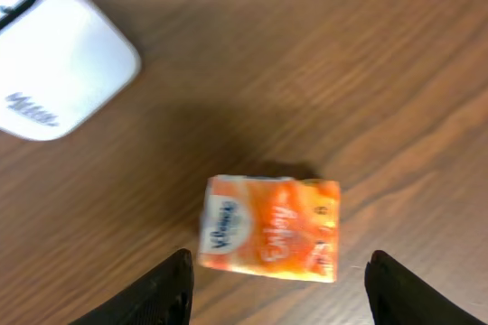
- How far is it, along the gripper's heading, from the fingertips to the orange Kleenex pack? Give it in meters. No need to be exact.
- 0.05 metres.
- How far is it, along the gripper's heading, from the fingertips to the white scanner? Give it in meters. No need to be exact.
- 0.09 metres.
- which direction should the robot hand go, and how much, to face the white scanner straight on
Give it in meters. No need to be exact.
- Left by 0.12 metres; up by 0.05 metres.
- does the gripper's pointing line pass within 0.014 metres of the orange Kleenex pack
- No.
